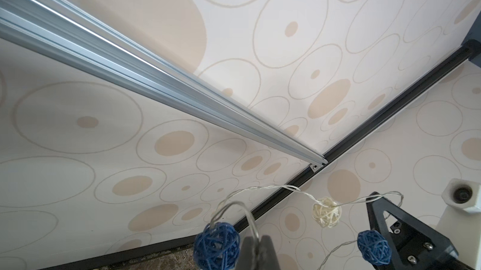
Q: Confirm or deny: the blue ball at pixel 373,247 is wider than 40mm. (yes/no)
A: No
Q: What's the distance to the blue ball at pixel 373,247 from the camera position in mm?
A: Approximately 188mm
